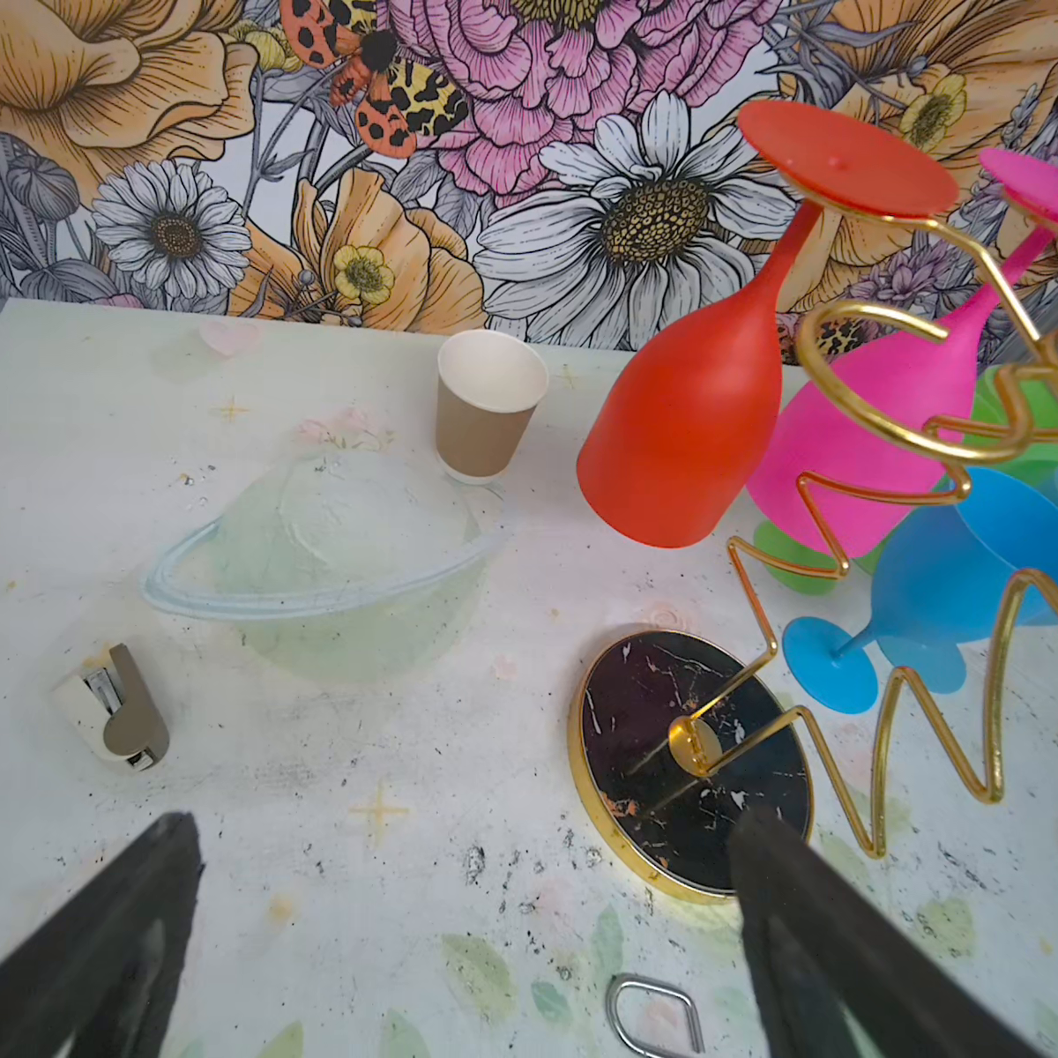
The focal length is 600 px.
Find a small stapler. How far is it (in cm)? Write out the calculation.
Position in the image: (104, 699)
Endpoints: (89, 672), (153, 765)
Size in pixels = √((153 - 89)² + (765 - 672)²) = 113 px
Actual size ≈ 6.0 cm
Depth = focal length × actual size / size in pixels = 600 × 6.0 / 113 = 31.9 cm
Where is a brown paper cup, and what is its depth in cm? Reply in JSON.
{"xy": [492, 372], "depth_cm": 46.8}
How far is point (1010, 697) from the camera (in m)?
0.474
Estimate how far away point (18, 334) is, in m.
0.506
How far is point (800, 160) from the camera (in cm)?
19.4
